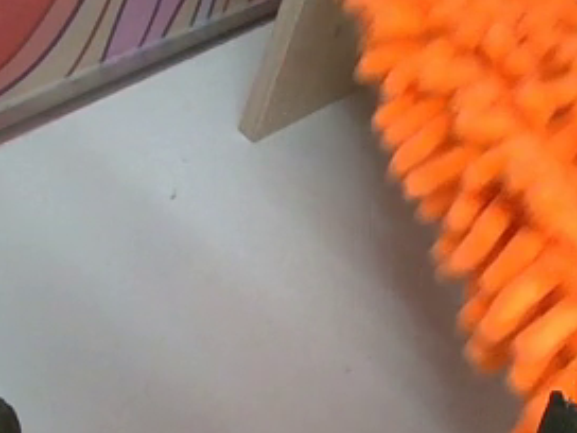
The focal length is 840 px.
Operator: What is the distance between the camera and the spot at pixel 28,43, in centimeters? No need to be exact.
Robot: 44cm
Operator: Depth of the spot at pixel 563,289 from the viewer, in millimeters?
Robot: 202mm
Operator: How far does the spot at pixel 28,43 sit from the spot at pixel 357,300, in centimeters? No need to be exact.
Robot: 22cm
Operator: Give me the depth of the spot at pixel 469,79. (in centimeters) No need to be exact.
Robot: 25cm
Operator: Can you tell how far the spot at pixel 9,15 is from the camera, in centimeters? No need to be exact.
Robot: 42cm
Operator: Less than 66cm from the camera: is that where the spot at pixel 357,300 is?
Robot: Yes
